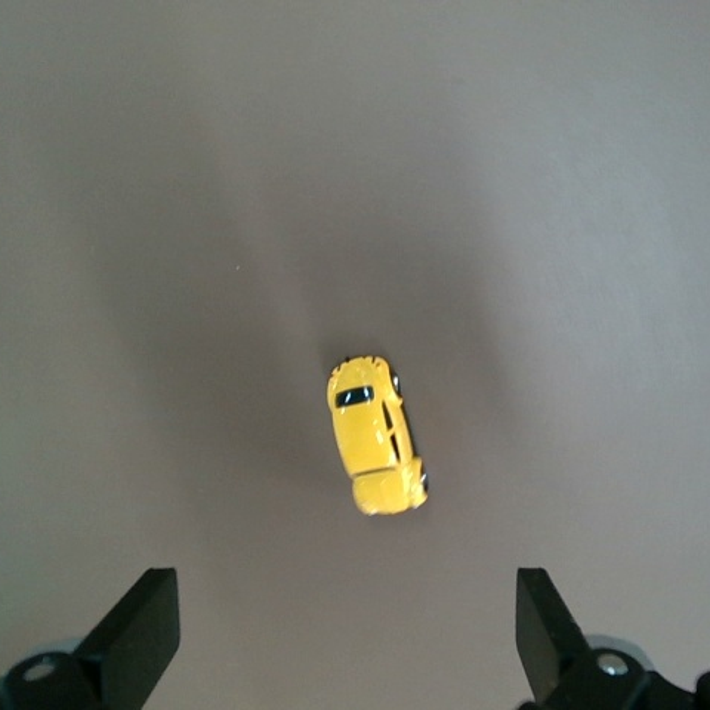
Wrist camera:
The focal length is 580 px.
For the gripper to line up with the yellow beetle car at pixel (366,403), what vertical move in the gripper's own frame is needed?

Up by 1.9cm.

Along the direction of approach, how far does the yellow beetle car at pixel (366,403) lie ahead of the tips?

About 19.7cm.

